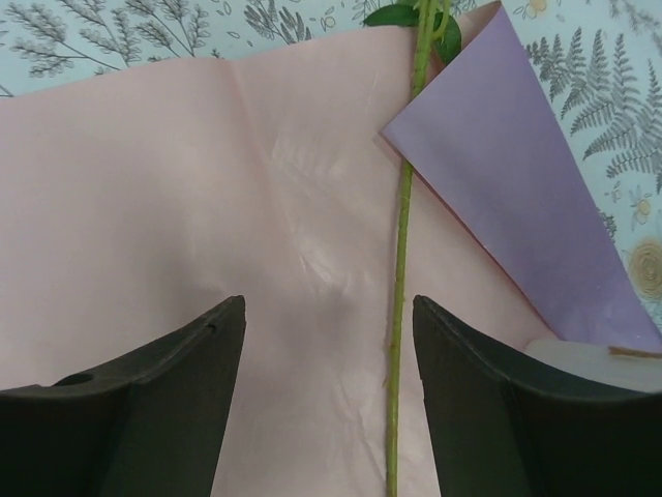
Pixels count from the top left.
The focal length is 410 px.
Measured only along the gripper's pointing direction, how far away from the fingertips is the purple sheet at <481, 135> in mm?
Approximately 100 millimeters
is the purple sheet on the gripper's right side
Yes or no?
Yes
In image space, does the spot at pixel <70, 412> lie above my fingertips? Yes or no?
No
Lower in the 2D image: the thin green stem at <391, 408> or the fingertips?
The thin green stem at <391, 408>
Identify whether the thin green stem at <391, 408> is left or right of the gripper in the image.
Right
